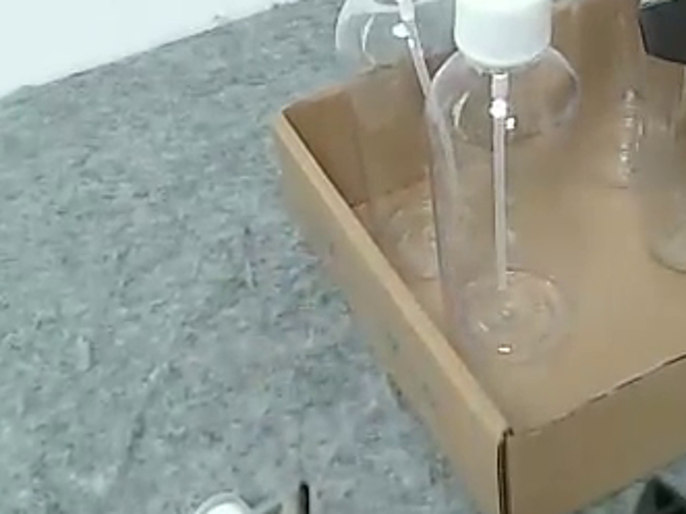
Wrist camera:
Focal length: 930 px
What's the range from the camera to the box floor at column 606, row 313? 281 mm
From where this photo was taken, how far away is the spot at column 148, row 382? 293 mm
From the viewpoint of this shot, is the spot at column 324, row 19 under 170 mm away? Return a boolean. False
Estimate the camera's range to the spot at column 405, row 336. 243 mm
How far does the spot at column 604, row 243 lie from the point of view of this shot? 300 mm
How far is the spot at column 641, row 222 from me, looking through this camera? 304 mm
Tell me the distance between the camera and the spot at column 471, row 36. 212 mm
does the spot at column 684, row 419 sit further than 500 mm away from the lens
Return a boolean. False
